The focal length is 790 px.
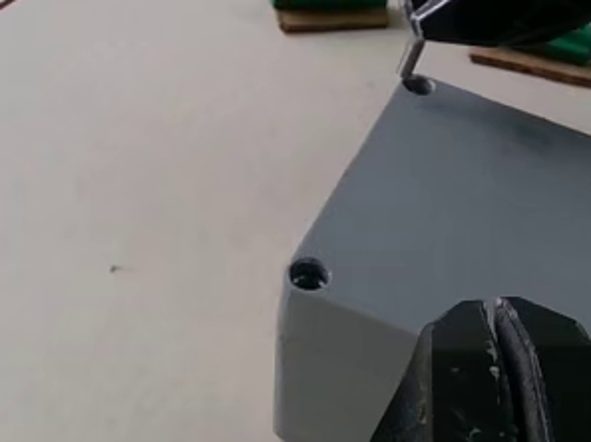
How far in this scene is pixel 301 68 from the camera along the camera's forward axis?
0.284 m

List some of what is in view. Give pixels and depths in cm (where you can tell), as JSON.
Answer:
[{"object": "lid", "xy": [516, 196], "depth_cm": 16.5}, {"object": "small screw", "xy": [412, 56]}]

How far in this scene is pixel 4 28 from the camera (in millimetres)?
284

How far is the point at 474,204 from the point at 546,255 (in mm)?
19

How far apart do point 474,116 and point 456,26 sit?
0.024m

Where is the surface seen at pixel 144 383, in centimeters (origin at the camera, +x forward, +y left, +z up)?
(19.4, 3.6, -3.9)

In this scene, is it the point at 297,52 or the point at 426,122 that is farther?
the point at 297,52

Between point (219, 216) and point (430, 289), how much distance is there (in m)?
0.099

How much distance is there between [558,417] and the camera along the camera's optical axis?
0.212 ft

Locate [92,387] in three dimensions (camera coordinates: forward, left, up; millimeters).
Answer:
(192, 47, -39)

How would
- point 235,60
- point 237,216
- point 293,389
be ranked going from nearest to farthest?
point 293,389 → point 237,216 → point 235,60

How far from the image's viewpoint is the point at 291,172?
0.811ft

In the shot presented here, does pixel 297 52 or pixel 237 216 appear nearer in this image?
pixel 237 216

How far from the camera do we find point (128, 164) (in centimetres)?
24.5

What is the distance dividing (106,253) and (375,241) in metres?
0.094

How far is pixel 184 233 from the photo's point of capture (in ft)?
0.746

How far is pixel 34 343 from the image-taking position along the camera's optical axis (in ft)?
0.653

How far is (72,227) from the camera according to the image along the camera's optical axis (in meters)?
0.226
